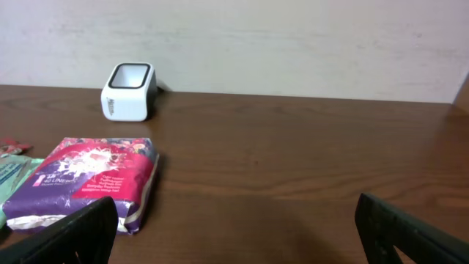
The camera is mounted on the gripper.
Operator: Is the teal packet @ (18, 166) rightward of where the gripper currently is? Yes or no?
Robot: no
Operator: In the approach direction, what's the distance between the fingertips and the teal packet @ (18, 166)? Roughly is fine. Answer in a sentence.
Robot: Along the gripper's pointing direction, the teal packet @ (18, 166) lies ahead of the fingertips by 19 cm.
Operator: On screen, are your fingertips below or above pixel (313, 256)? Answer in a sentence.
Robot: The fingertips appear above pixel (313, 256) in the camera image.
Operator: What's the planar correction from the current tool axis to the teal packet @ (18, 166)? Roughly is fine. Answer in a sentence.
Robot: The alignment correction needed for the teal packet @ (18, 166) in the gripper's frame is 28 cm left and 10 cm down.
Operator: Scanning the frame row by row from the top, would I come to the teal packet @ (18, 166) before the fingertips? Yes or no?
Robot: Yes.
